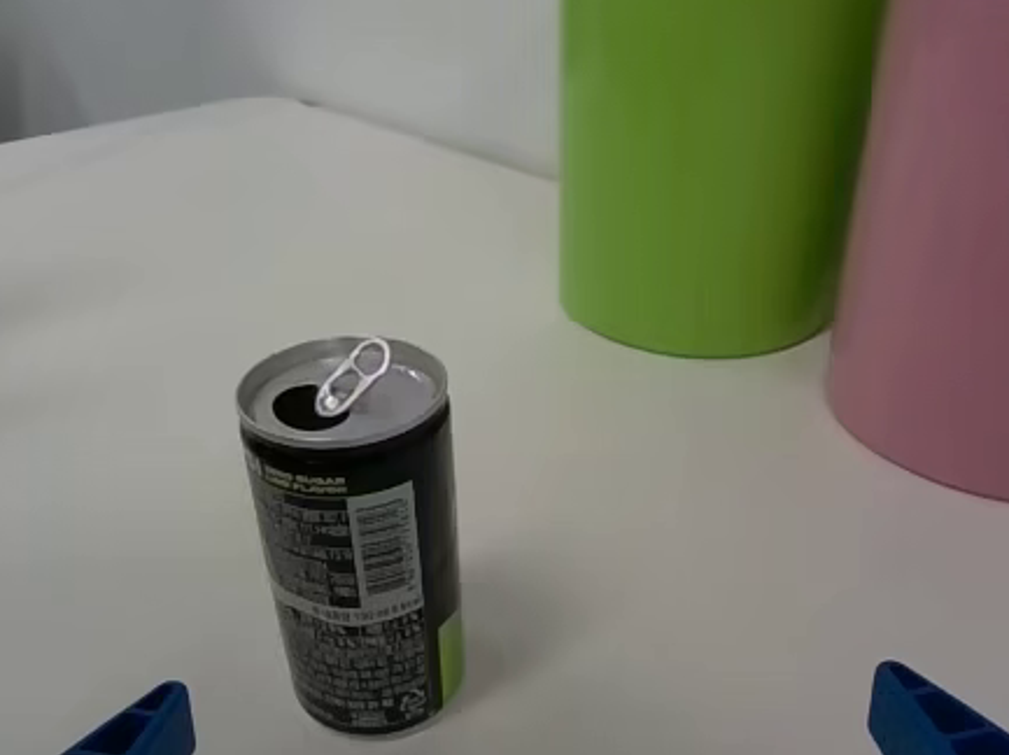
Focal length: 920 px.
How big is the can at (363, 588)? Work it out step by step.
Real size ~ 11.0 cm
Opposite edges: (336, 338), (380, 732)
Apparent size = sqrt((380 - 336)**2 + (732 - 338)**2) = 396 px
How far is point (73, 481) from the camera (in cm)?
36.9
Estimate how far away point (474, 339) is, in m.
0.47
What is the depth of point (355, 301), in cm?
50.9
